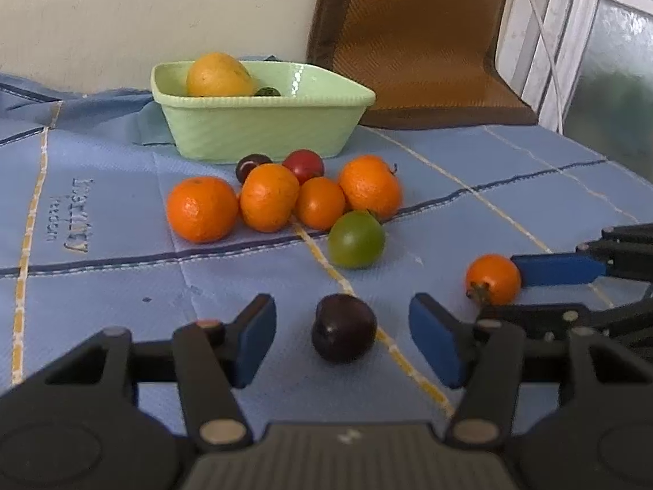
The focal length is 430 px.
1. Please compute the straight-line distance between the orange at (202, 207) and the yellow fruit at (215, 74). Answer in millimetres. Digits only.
195
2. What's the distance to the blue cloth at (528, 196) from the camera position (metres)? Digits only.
0.352
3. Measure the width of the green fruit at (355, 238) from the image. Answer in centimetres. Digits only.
2.9
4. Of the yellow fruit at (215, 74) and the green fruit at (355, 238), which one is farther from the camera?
yellow fruit
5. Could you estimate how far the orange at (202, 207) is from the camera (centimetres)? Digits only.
21.0
